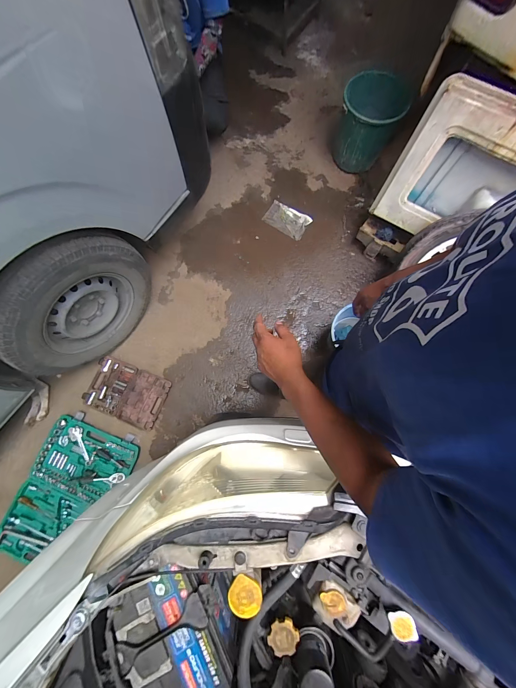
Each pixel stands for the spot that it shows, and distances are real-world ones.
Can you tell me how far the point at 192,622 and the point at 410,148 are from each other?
5.493 ft

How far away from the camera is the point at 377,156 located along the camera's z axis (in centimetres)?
153.7

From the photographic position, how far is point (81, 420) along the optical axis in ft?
4.49

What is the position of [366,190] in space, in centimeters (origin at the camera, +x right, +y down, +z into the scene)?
(68.1, -96.4, 162.2)

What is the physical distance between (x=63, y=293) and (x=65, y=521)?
1.12m

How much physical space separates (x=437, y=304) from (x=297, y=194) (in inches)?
68.26

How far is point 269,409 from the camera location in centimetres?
139.0

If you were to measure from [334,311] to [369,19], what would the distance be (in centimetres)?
209.0

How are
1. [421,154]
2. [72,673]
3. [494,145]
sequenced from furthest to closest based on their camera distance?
[421,154] → [494,145] → [72,673]

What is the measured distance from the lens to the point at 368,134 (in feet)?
4.55

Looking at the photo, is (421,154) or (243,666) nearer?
(243,666)

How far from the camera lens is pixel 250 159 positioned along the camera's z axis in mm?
1749

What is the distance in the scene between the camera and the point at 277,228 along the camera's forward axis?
1622mm

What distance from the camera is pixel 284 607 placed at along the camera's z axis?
62.3 centimetres

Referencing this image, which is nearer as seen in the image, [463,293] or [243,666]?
[463,293]

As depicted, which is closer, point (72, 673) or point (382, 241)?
point (72, 673)

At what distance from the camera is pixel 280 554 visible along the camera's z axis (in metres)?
0.47

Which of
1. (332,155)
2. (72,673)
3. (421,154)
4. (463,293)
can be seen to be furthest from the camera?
(332,155)

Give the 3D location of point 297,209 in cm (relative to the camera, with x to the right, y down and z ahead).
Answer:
(25.4, -86.2, 165.4)

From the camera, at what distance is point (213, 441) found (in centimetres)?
63.3

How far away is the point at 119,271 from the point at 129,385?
0.61 meters

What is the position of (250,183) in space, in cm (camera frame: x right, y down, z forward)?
(-5.2, -105.4, 170.4)

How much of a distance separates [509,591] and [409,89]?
6.333ft
